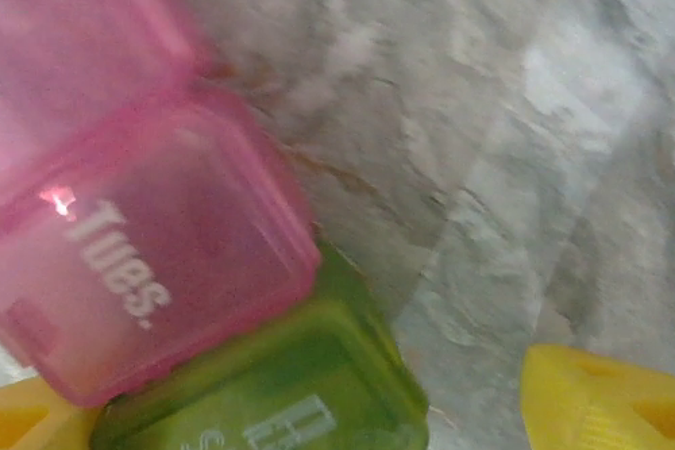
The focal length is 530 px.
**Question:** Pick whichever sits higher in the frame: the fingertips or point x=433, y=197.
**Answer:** Point x=433, y=197.

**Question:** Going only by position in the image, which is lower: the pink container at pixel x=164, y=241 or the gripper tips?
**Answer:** The gripper tips.

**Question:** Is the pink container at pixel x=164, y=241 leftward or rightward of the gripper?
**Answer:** Left.

